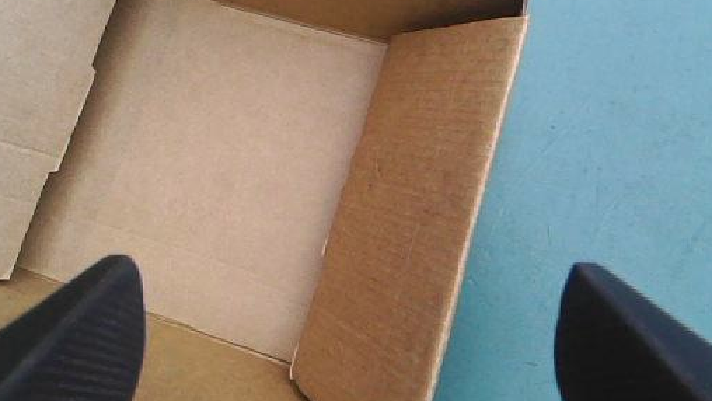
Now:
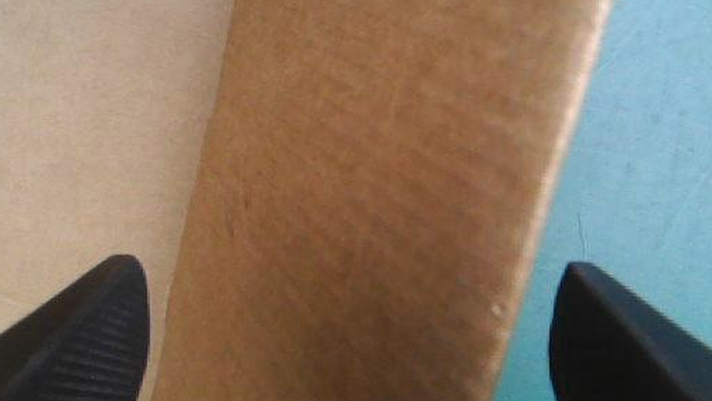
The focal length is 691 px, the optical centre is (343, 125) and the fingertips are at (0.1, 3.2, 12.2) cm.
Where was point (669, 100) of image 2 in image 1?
[591, 160]
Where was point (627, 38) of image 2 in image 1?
[566, 129]
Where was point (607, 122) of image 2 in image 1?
[559, 172]
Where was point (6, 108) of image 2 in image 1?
[237, 153]
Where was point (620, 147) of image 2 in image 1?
[567, 186]
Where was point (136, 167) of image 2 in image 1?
[304, 186]
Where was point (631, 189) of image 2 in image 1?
[574, 210]
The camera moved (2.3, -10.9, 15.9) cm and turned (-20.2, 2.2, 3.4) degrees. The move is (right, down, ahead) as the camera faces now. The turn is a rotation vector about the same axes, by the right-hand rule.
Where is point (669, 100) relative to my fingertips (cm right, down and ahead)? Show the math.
Same point in image 1: (591, 160)
Lens distortion: small
Corrected for the turn = (591, 160) rotated by (20.2, -2.2, -3.4) degrees = (567, -104)
Parallax in y = -104 - 100 = -204 px
Pixels from centre = -104 - 125 = -229 px
Depth = (focal length × move down - pixels from centre × move ahead) / parallax = (691 × (-10.9) - (-229) × 15.9) / (-204) = (-7531.9 - (-3641.1)) / (-204) = -3890.8 / (-204) = 19.1 cm
Right of the camera = (x - centre x) × depth / focal length = (669 - 343) × 19.1 / 691 = 9.0 cm
Down from the camera = (y - centre y) × depth / focal length = (100 - 125) × 19.1 / 691 = -0.7 cm
Offset = (right, down, depth) - fingertips = (9.0, -0.7, 19.1) - (0.1, 3.2, 12.2) = (8.9, -3.9, 6.9) cm
Between the fingers? no
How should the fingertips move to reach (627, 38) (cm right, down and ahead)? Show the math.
Same point in image 1: (566, 129)
Lens distortion: small
Corrected for the turn = (566, 129) rotated by (20.2, -2.2, -3.4) degrees = (543, -137)
Parallax in y = -137 - 38 = -175 px
Pixels from centre = -137 - 125 = -262 px
Depth = (focal length × move down - pixels from centre × move ahead) / parallax = (691 × (-10.9) - (-262) × 15.9) / (-175) = (-7531.9 - (-4165.8)) / (-175) = -3366.1 / (-175) = 19.2 cm
Right of the camera = (x - centre x) × depth / focal length = (627 - 343) × 19.2 / 691 = 7.9 cm
Down from the camera = (y - centre y) × depth / focal length = (38 - 125) × 19.2 / 691 = -2.4 cm
Offset = (right, down, depth) - fingertips = (7.9, -2.4, 19.2) - (0.1, 3.2, 12.2) = (7.8, -5.6, 7.0) cm
Between the fingers? no
